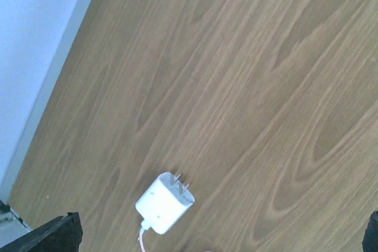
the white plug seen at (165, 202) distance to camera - 11.4 inches.
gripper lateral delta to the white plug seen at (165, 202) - 2.0 inches to the left.
